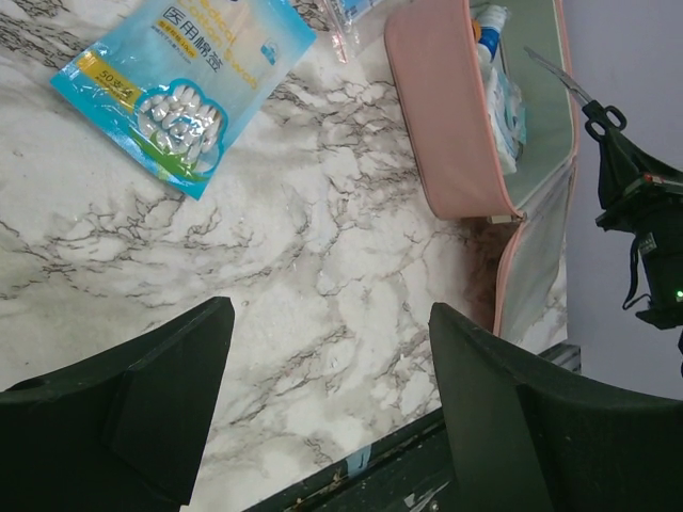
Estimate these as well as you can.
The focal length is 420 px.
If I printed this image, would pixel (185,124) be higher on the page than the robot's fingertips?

Yes.

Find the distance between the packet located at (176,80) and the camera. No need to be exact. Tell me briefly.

It's about 25 cm away.

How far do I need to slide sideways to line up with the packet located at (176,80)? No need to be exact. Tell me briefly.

I'd say 9 cm to the left.

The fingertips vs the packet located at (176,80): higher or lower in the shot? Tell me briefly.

The fingertips are lower in the shot.

